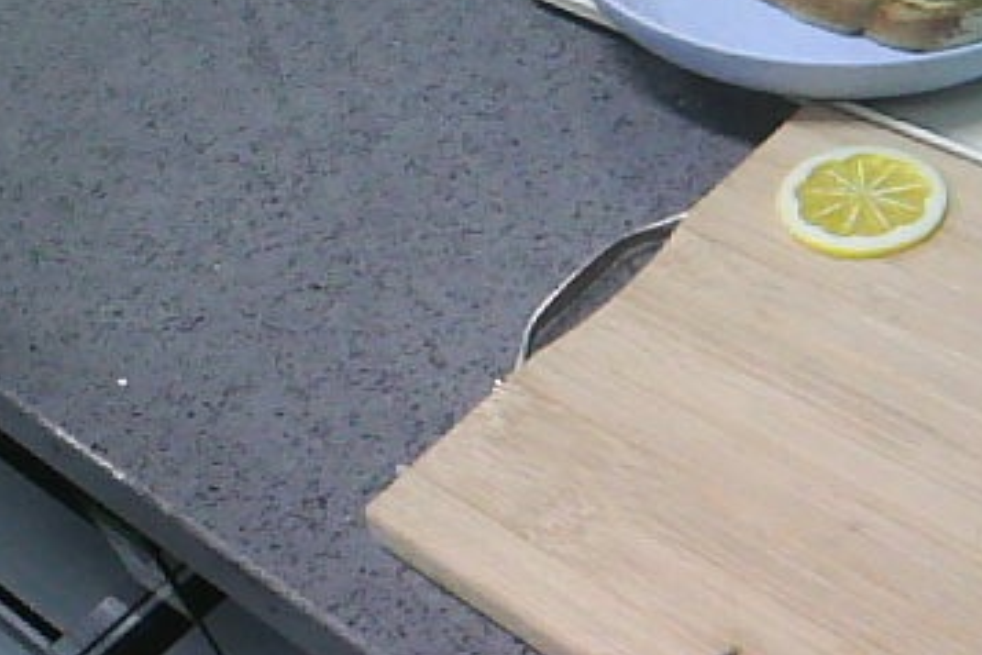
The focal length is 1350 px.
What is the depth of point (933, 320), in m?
0.43
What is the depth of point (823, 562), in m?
0.38
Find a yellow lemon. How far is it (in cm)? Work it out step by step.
Location: (859, 202)
Opposite edges: (779, 202), (944, 202)
Span in the image = 944 - 779 = 165 px
Real span: about 5.6 cm
Depth = focal length * real span / span in the image = 1350 * 5.6 / 165 = 45.8 cm
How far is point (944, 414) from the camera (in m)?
0.41
